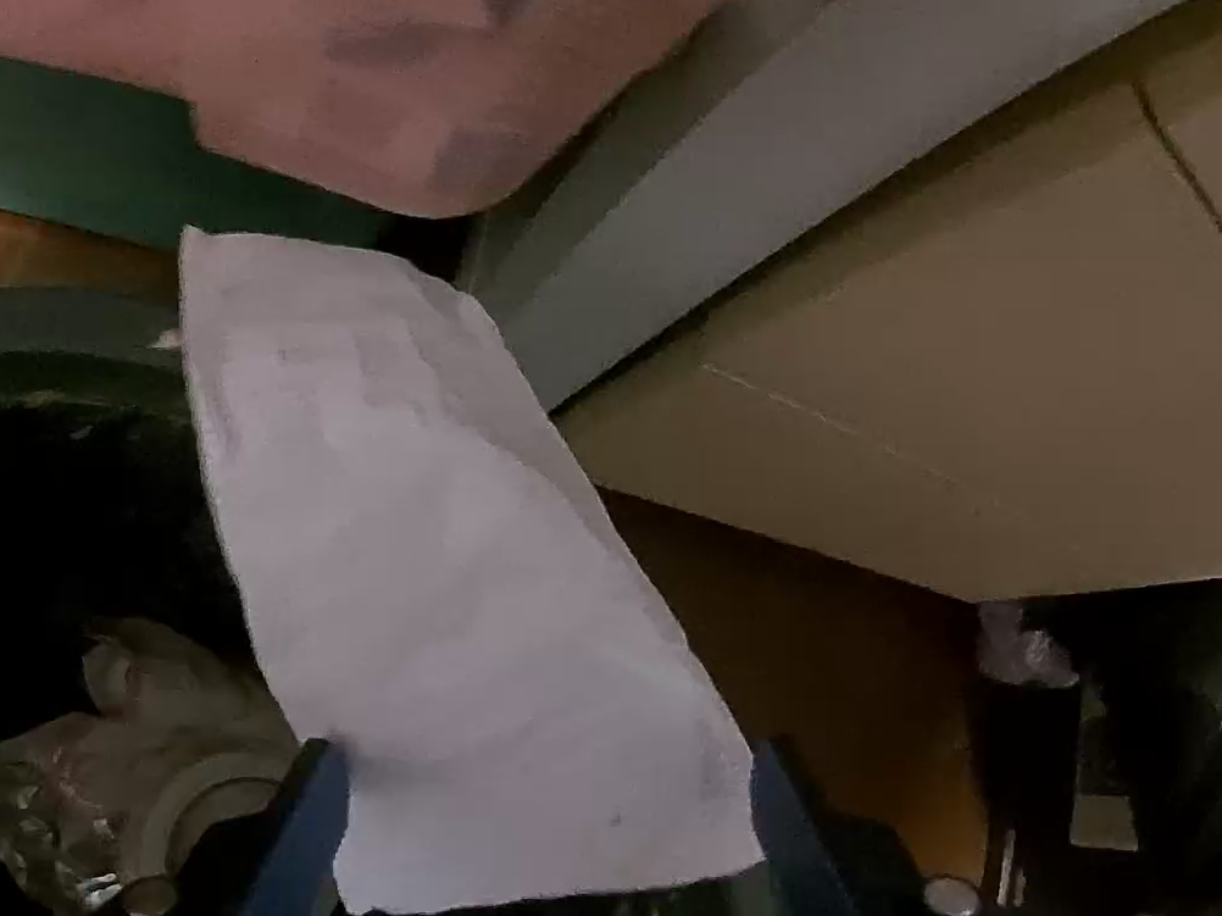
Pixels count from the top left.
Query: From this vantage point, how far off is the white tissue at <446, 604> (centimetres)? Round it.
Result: 11 cm.
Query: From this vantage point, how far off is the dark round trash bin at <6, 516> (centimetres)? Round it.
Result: 14 cm.
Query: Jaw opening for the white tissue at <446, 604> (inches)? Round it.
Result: 2 in.
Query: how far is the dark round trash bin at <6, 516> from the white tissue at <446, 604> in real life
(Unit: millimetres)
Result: 108 mm.
